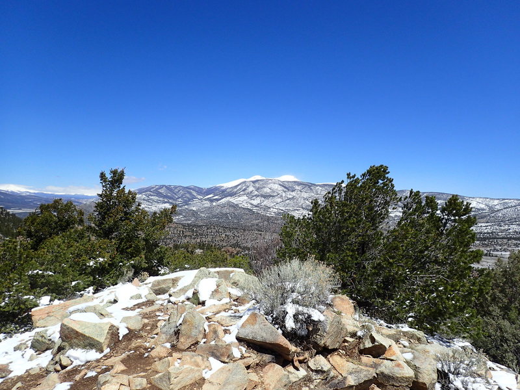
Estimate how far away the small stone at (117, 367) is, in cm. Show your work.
Edges: (111, 372), (123, 364)
Real size ~ 32.5 cm
Size in the image = sqrt((123 - 111)**2 + (372 - 364)**2) = 14 px
Focal length ~ 250 px
Depth = focal length * real size / size in the image = 250 * 32.5 / 14 = 580.4 cm
